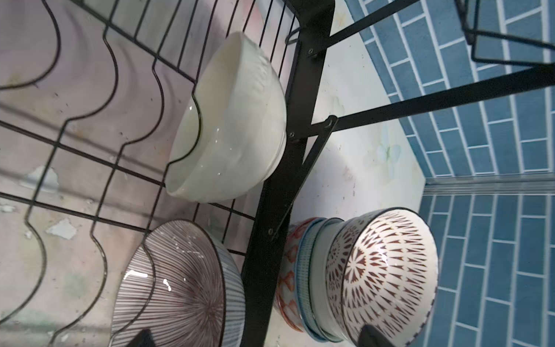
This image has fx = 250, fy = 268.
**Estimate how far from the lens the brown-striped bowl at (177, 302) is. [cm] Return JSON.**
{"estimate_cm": 18.3}

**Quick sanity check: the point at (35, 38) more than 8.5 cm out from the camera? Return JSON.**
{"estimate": true}

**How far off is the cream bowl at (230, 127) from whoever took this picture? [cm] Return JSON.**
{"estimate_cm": 13.5}

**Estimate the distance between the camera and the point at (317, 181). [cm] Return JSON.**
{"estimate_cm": 37.8}

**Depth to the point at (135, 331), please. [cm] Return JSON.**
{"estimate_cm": 16.7}

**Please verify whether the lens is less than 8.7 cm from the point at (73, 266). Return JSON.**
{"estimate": false}

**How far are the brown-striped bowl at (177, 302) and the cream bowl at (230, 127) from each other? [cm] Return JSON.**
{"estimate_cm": 13.9}

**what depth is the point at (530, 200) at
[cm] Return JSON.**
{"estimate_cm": 60.3}

